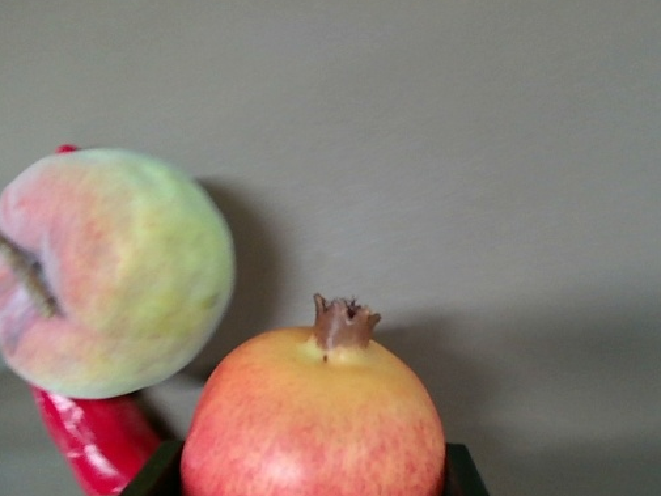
Give the depth of the round red pomegranate seen at 312,465 relative to the camera.
Answer: Approximately 109 mm.
Taking point 8,250 as the reference, how far behind it is point 602,33 in depth?
Answer: Approximately 36 mm.
From where the camera stands, is point 38,156 or point 85,278 closer?
Answer: Point 85,278.
